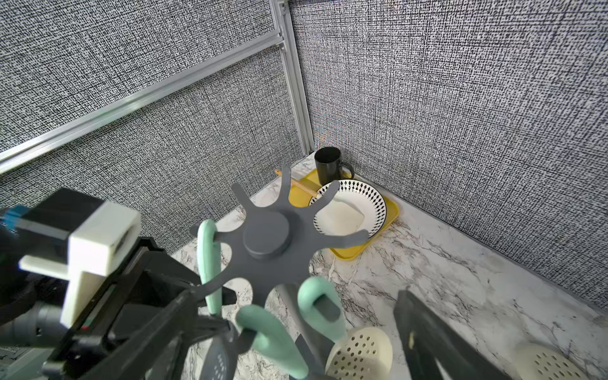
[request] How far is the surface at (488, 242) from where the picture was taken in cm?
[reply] Approx. 48.5 centimeters.
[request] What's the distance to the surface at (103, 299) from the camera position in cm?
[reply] Approx. 16.3 centimeters.
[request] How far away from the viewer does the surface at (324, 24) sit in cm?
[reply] Approx. 54.9 centimeters.
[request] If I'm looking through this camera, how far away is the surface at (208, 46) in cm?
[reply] Approx. 55.5 centimeters.
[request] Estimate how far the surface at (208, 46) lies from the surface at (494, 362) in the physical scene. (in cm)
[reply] Approx. 85.3 centimeters.
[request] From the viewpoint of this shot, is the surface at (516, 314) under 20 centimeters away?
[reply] Nope.
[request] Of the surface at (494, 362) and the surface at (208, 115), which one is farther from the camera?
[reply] The surface at (208, 115).
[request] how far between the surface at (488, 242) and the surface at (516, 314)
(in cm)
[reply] Approx. 14.1 centimeters.
